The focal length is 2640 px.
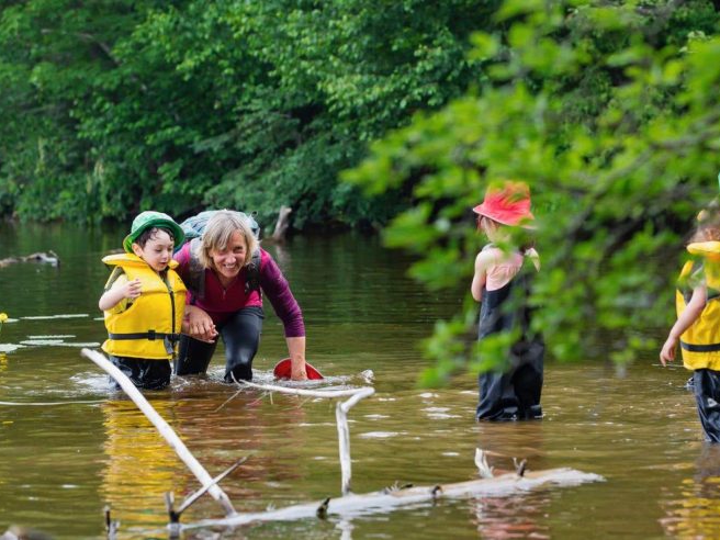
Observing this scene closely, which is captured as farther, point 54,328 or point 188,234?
point 54,328

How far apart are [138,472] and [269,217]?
5083 centimetres

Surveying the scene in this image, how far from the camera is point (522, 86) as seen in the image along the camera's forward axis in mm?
7583

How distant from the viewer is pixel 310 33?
191 ft

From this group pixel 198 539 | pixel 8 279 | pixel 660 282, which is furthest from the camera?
pixel 8 279

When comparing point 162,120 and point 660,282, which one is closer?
point 660,282

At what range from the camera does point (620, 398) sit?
59.5 ft

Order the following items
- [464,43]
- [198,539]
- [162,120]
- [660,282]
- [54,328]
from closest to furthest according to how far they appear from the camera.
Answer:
[660,282] → [198,539] → [54,328] → [464,43] → [162,120]

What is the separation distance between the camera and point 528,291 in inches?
625

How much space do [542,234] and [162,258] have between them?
1060 centimetres

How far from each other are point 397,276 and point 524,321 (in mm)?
24888

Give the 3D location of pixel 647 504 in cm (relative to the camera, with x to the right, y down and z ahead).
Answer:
(131, 107, 1204)

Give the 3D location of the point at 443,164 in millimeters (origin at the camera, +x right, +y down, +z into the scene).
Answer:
(239, -301, 7497)

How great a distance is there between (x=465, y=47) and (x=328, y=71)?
16.3 ft

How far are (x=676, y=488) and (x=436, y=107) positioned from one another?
44266 millimetres

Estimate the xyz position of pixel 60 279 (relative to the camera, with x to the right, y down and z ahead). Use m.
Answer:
(-4.61, 0.14, 40.70)

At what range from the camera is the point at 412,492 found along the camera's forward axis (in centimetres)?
1204

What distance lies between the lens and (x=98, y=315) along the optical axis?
30.5 m

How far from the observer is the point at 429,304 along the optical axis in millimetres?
31927

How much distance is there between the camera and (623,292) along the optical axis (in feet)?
26.6

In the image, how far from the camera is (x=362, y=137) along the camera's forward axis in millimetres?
55896

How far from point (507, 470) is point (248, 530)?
286 centimetres

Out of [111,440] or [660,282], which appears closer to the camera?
[660,282]
